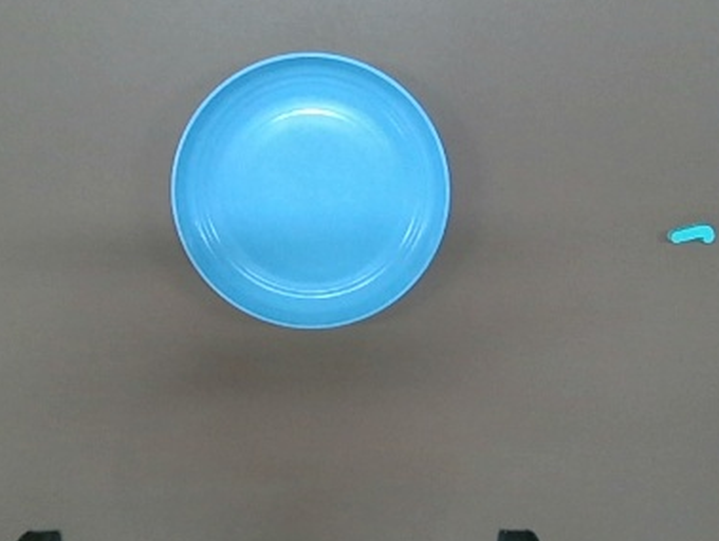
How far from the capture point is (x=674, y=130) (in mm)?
550

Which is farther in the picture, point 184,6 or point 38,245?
point 38,245

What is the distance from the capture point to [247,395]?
0.583 m

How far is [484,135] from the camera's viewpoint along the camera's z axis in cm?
54.3

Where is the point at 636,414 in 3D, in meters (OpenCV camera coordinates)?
(0.226, 0.118, 0.609)

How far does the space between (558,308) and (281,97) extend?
0.267m

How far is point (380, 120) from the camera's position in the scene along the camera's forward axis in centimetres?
52.9

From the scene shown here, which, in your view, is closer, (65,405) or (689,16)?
(689,16)

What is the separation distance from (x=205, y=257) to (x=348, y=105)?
15.0 cm

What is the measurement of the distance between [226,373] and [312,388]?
0.225 ft

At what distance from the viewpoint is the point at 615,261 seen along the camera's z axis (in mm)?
574

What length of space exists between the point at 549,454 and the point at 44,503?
1.378ft

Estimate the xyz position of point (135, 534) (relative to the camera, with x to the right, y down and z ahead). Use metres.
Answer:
(-0.189, 0.222, 0.610)

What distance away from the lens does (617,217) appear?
0.565 meters

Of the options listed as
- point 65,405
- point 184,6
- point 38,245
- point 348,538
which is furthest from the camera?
point 348,538

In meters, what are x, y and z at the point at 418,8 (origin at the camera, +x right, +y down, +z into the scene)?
(0.041, -0.184, 0.516)

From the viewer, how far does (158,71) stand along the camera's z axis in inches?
20.26

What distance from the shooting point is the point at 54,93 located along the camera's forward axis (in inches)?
20.21

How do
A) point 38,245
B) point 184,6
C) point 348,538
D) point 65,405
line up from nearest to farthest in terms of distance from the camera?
point 184,6, point 38,245, point 65,405, point 348,538

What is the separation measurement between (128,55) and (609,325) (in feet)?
1.367

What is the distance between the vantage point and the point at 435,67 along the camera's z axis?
527mm

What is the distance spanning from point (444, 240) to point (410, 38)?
0.490ft
